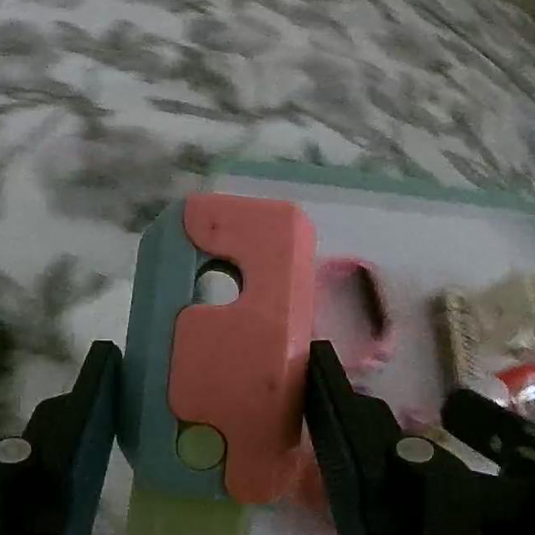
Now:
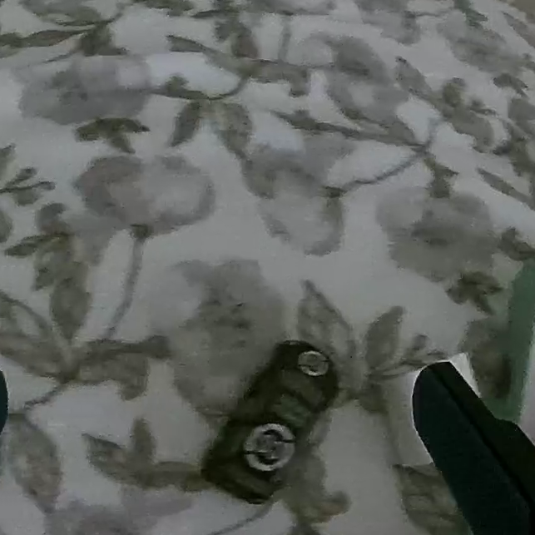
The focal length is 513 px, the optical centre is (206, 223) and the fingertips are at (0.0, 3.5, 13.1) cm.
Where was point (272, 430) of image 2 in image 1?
out of view
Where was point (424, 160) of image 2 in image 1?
[74, 110]
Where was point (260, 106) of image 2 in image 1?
out of view
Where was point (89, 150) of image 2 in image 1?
out of view
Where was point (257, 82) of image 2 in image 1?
out of view
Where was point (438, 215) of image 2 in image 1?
[98, 156]
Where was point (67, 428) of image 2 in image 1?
out of view
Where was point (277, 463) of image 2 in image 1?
out of view
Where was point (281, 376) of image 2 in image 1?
out of view
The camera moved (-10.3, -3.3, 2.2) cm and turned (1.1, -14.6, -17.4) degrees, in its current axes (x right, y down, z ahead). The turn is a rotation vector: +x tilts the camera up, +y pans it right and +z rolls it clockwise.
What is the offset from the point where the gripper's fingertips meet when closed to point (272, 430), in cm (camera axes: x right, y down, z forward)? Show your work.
Same point in image 1: out of view, so can't triangulate
Depth ≈ 18.5 cm
Right of the camera ≈ 2.5 cm
Down from the camera ≈ 8.0 cm
Offset = (right, down, depth) - fingertips = (2.5, 8.0, 18.5) - (0.0, 3.5, 13.1) = (2.5, 4.5, 5.4) cm
If I closed now, would that point be between the fingertips? no
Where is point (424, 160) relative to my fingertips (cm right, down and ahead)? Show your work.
Same point in image 1: (74, 110)
Lens distortion: too large to triangulate
Depth ≈ 26.6 cm
Right of the camera ≈ 12.1 cm
Down from the camera ≈ -3.5 cm
Offset = (right, down, depth) - fingertips = (12.1, -3.5, 26.6) - (0.0, 3.5, 13.1) = (12.1, -7.0, 13.5) cm
If I closed now, would that point be between the fingertips? no
